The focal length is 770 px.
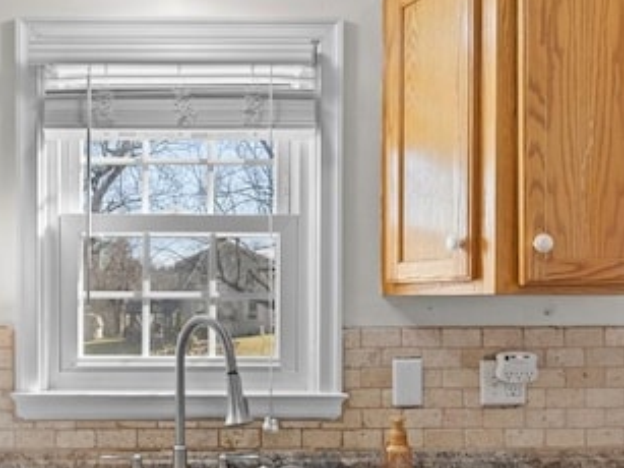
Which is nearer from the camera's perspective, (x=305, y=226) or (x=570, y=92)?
(x=570, y=92)

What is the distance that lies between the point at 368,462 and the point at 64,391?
78 cm

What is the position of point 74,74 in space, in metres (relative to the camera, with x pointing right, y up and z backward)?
(-0.60, 0.40, -1.90)

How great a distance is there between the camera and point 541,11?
63.8 inches

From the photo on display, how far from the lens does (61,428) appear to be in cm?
179

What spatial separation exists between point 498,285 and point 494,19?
0.52 meters

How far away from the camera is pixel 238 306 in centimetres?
199

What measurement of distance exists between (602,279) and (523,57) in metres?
0.46

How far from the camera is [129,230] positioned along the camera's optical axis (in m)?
1.93

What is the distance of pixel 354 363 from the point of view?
1.94 m

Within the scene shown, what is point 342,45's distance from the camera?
6.53ft

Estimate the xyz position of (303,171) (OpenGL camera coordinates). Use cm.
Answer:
(-3, 16, -204)

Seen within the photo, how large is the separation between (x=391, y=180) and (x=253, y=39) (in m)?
0.49

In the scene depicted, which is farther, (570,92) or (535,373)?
(535,373)

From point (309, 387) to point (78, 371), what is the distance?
1.95ft

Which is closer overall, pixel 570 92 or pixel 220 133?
pixel 570 92

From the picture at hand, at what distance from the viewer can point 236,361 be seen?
188cm

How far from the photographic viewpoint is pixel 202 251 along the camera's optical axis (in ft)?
6.54

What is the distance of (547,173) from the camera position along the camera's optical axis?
62.6 inches

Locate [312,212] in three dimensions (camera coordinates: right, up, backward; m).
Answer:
(0.00, 0.05, -1.99)

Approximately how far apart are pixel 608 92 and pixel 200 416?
1126 millimetres
